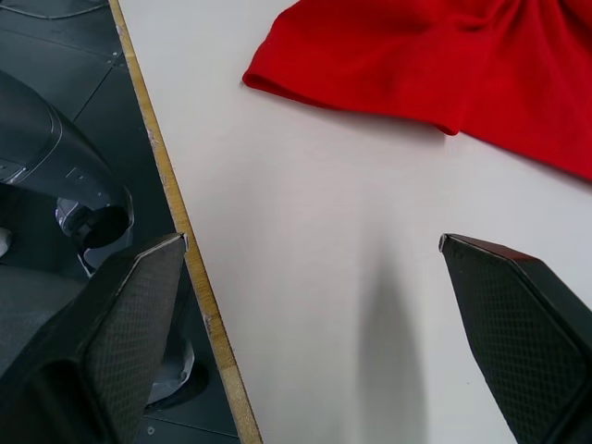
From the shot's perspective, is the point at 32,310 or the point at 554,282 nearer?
the point at 554,282

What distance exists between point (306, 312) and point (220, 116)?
9.5cm

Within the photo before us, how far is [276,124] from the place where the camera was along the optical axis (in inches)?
6.40

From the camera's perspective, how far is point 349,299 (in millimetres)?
126

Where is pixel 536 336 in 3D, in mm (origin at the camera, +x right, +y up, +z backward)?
(43, -21, -64)

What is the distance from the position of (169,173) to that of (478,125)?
0.472ft

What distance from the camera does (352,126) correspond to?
166mm

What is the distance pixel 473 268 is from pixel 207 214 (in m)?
0.093

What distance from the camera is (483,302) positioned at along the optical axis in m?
0.082

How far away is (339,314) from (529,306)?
0.217ft

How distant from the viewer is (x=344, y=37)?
18.4cm

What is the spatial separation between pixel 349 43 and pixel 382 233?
105 millimetres

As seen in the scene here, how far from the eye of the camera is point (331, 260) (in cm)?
13.3

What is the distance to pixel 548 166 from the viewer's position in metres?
0.170

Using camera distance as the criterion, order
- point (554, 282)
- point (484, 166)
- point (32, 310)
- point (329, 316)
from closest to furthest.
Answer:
point (554, 282) < point (329, 316) < point (484, 166) < point (32, 310)

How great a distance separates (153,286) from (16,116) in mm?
387

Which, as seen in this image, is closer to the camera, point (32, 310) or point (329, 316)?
point (329, 316)

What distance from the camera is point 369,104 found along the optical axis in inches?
6.41

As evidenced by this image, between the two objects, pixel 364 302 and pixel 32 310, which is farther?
pixel 32 310

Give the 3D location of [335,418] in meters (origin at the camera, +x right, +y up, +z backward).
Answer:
(0.012, -0.060, -0.108)

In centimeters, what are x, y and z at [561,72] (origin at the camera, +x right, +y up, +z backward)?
(14.0, 7.8, -19.0)

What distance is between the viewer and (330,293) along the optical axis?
12.7 cm

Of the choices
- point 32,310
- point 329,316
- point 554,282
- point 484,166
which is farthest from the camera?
point 32,310
